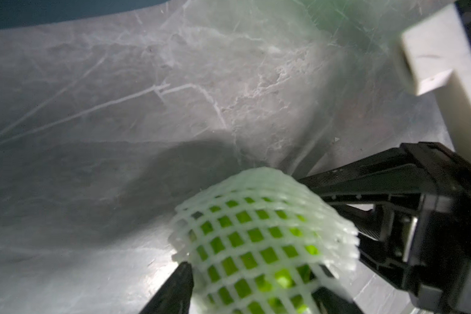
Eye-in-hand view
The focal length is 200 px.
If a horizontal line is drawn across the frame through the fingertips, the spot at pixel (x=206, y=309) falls below it.
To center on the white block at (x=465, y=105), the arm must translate right.
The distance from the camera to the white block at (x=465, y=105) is 97 mm.
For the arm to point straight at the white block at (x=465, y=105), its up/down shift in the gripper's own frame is 65 mm up.
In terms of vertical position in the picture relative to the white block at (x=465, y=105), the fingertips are further down.
